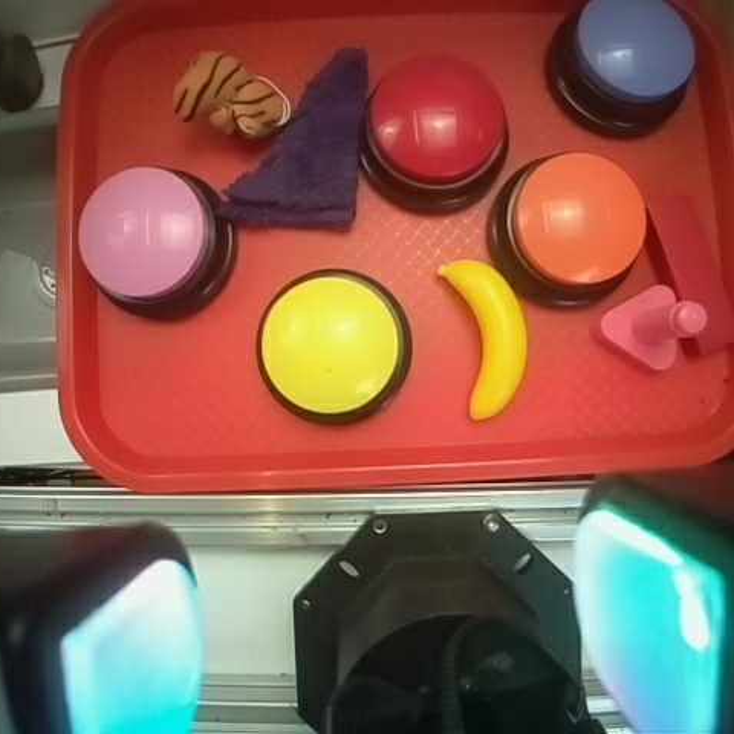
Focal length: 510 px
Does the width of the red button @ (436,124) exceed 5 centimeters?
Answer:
yes
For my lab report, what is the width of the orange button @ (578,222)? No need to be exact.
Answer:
approximately 7 centimeters
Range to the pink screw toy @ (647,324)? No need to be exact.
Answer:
approximately 28 centimeters
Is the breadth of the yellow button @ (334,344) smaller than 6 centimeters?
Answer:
no
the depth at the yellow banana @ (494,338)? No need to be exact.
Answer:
approximately 28 centimeters
